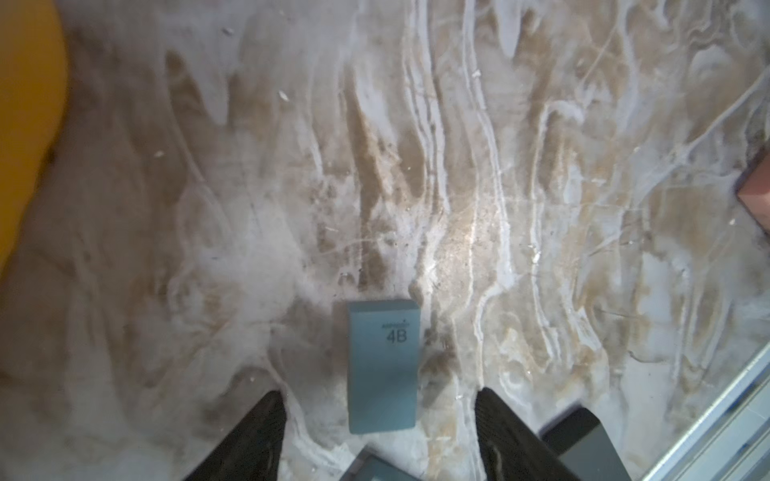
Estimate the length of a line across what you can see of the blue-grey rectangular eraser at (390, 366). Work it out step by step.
Actual span ≈ 2.5 cm
Endpoints: (348, 366), (418, 367)
Span in pixels = sqrt((418 - 348)^2 + (367 - 366)^2) = 70 px
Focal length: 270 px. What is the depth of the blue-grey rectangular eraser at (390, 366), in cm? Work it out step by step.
Depth = focal length * actual span / span in pixels = 270 * 2.5 / 70 = 9.6 cm
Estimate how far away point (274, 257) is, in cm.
9.1
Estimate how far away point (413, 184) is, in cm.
9.3
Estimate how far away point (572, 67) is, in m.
0.09
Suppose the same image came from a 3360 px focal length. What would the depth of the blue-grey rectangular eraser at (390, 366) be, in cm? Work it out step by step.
Depth = focal length * actual span / span in pixels = 3360 * 2.5 / 70 = 120.0 cm
